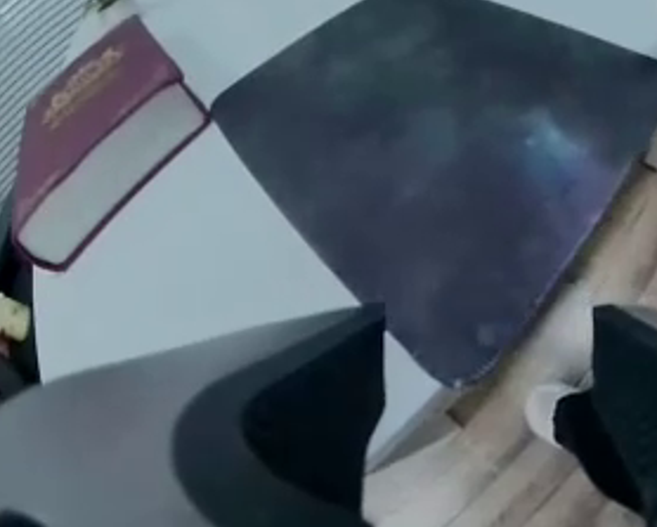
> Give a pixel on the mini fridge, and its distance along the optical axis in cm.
I'd need a view that shows the mini fridge, and this one doesn't.
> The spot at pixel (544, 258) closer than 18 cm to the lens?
yes
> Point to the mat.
(452, 131)
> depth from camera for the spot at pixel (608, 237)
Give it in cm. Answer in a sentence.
It's 76.1 cm away.
